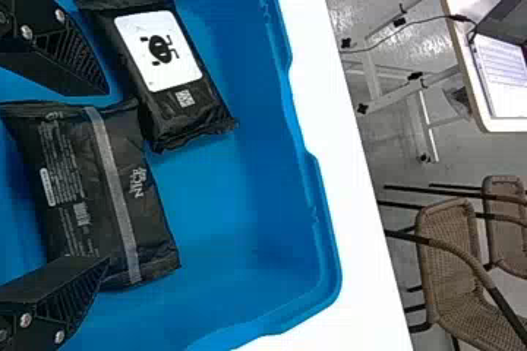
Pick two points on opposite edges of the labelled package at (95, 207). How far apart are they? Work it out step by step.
Physical size ≈ 13.4 cm
Edge pixels: (68, 105), (118, 289)
Apparent size = √((118 - 68)² + (289 - 105)²) = 191 px
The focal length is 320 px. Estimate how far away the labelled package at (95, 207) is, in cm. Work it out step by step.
Depth = focal length · physical size / apparent size = 320 · 13.4 / 191 = 22.5 cm
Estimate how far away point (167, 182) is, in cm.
27.3
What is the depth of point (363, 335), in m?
0.37
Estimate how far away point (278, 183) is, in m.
0.28
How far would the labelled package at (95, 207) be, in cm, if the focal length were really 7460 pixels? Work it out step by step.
Depth = focal length · physical size / apparent size = 7460 · 13.4 / 191 = 523.4 cm
